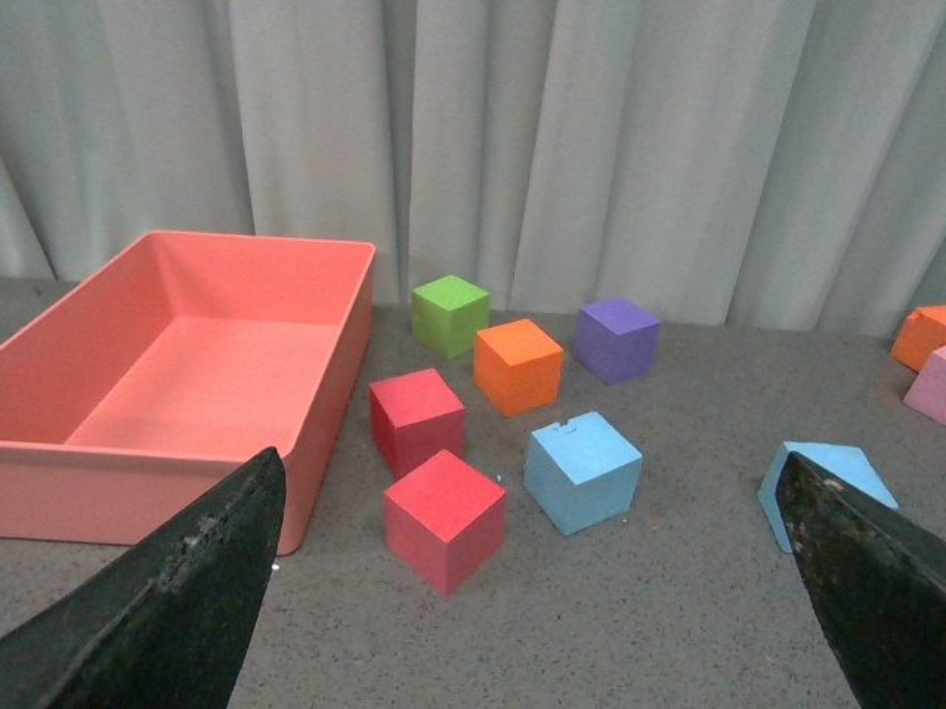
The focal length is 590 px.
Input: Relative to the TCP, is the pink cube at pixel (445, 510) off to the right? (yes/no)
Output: No.
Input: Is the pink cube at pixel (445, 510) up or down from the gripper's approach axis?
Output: Down.
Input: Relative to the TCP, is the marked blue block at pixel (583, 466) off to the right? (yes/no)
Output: Yes.
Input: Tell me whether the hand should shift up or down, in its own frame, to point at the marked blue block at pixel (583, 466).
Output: Down.
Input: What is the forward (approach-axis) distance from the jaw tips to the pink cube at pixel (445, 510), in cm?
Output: Approximately 20.4 cm.
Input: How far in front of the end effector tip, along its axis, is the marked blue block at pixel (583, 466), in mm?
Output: Approximately 250 mm.
